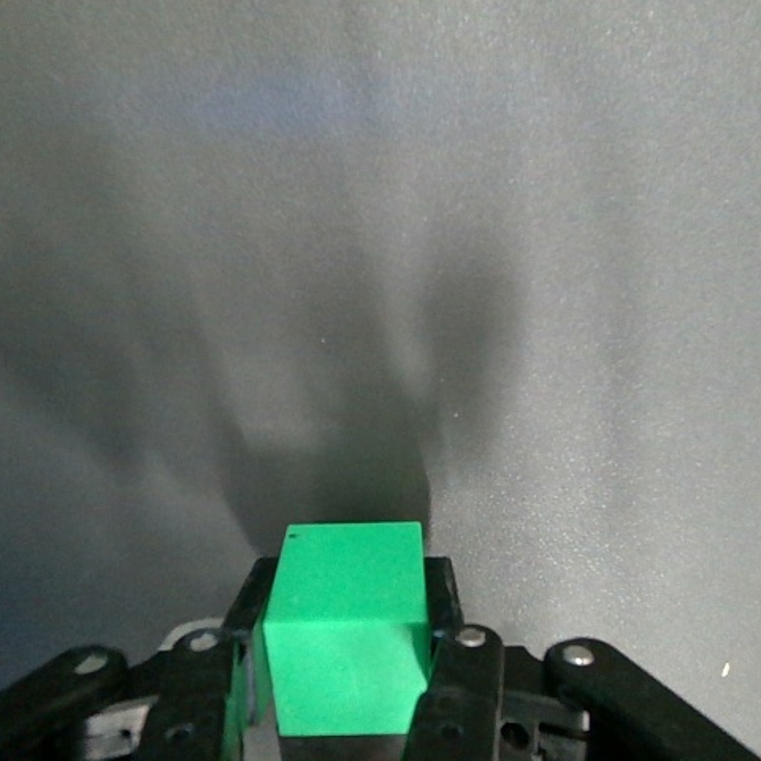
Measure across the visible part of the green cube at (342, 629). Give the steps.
Real span ≈ 3.3 cm
Opposite edges: (263, 631), (428, 627)
Span in pixels = sqrt((428 - 263)^2 + (631 - 627)^2) = 165 px
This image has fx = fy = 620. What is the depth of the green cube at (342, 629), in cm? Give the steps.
Distance from the camera = focal length * real span / span in pixels = 620 * 3.3 / 165 = 12.4 cm
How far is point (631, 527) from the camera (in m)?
0.165
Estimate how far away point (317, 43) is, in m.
0.129
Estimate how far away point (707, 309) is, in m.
0.145
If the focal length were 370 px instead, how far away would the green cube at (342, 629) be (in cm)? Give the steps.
Distance from the camera = focal length * real span / span in pixels = 370 * 3.3 / 165 = 7.4 cm
